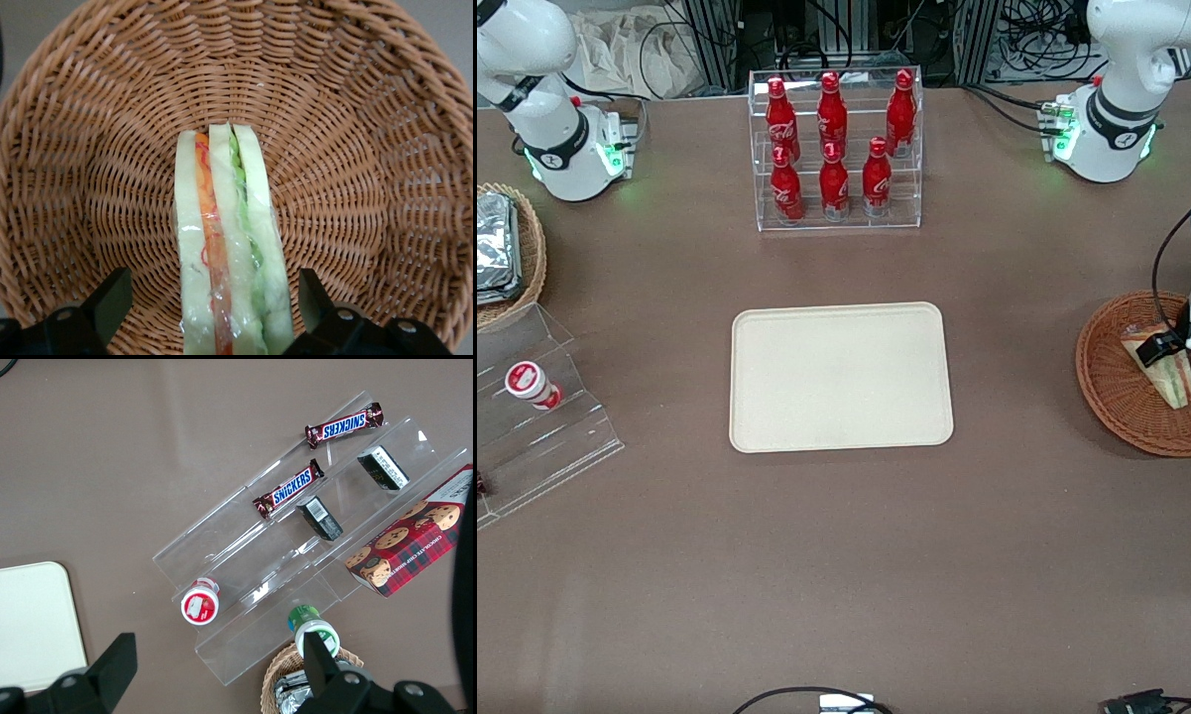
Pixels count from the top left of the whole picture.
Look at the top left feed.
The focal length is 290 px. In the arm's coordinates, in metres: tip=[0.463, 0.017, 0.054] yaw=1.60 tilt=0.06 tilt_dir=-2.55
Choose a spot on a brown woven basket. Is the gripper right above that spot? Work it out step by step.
Brown woven basket: pixel (89, 148)
Spot straight below the gripper: (217, 273)
Gap right in the image ≈ -0.093 m
Gap up in the image ≈ 0.072 m
Image right, in the arm's axes = (cos(yaw), sin(yaw)) = (cos(1.60), sin(1.60)) = (-0.029, 1.000)
Image up, in the arm's axes = (-sin(yaw), cos(yaw)) = (-1.000, -0.029)
Move = gap right · image right + gap up · image up = -0.093 · (-0.029, 1.000) + 0.072 · (-1.000, -0.029) = (-0.069, -0.095) m
Target = tip + move = (0.463, 0.017) + (-0.069, -0.095) = (0.394, -0.078) m
Length of the move = √((-0.069)² + (-0.095)²) = 0.117 m
Lined up (within 0.02 m)? 0.117 ≥ 0.02, so no
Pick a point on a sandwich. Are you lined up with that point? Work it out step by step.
Sandwich: pixel (225, 274)
Spot straight below the gripper: (217, 273)
Gap right in the image ≈ 0.008 m
Gap up in the image ≈ 0.016 m
Image right, in the arm's axes = (cos(yaw), sin(yaw)) = (cos(1.60), sin(1.60)) = (-0.029, 1.000)
Image up, in the arm's axes = (-sin(yaw), cos(yaw)) = (-1.000, -0.029)
Move = gap right · image right + gap up · image up = 0.008 · (-0.029, 1.000) + 0.016 · (-1.000, -0.029) = (-0.016, 0.008) m
Target = tip + move = (0.463, 0.017) + (-0.016, 0.008) = (0.447, 0.025) m
Length of the move = √((-0.016)² + 0.008²) = 0.018 m
Lined up (within 0.02 m)? 0.018 < 0.02, so yes
